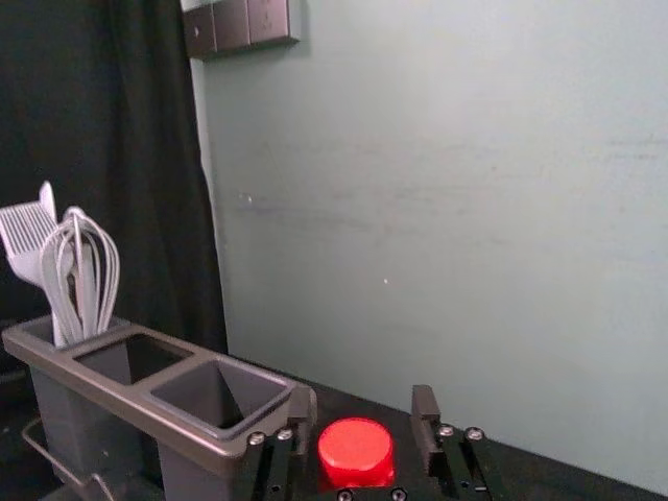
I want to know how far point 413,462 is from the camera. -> 38.3 centimetres.
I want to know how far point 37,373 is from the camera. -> 28.6 centimetres.
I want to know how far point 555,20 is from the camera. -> 54.5 centimetres.
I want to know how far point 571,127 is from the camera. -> 56.3 centimetres.
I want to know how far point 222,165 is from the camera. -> 91.2 centimetres.
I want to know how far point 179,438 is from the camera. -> 18.2 centimetres.
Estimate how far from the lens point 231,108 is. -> 86.2 centimetres.
